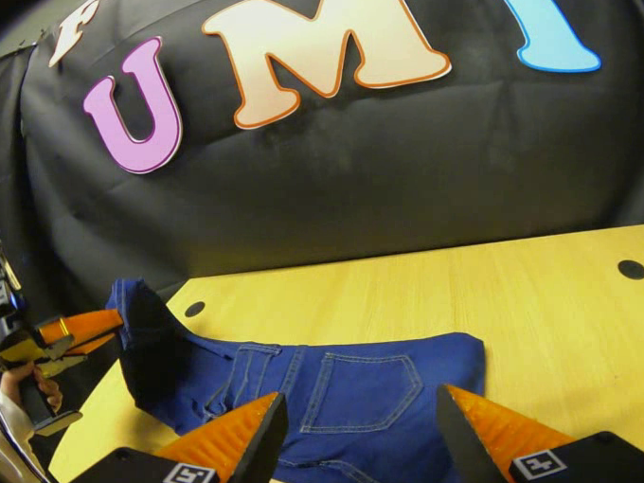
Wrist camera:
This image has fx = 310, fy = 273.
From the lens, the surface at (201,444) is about 3 inches away.
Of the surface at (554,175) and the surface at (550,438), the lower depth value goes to the surface at (550,438).
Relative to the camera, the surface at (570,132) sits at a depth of 15 inches.
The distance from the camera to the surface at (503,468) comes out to 2 inches.
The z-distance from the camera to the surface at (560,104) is 14 inches.
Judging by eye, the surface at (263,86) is 18 inches from the camera.
